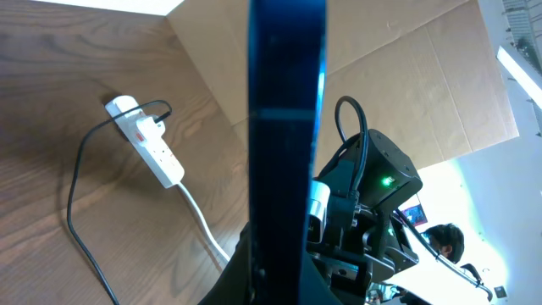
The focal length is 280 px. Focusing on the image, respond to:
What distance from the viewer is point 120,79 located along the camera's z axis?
1.952 feet

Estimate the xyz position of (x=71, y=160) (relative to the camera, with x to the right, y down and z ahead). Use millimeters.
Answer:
(-319, 12, 431)

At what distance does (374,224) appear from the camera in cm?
26.1

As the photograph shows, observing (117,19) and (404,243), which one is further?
(117,19)

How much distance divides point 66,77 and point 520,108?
3.81 metres

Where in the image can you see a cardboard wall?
[406, 76]

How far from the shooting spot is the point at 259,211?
5.2cm

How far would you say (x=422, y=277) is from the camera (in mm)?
311

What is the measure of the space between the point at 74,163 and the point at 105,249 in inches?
5.71

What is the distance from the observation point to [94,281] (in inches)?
15.33

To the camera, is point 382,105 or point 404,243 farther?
point 382,105

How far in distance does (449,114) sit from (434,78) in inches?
4.62

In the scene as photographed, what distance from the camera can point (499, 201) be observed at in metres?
3.19

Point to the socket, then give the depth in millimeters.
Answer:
(146, 141), 529 millimeters

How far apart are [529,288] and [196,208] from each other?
4700mm

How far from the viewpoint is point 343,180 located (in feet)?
0.73

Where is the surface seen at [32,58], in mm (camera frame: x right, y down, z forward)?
(-390, -152, 441)

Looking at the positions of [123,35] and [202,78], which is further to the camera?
[202,78]

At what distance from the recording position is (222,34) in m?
0.86

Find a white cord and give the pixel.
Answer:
[203, 224]
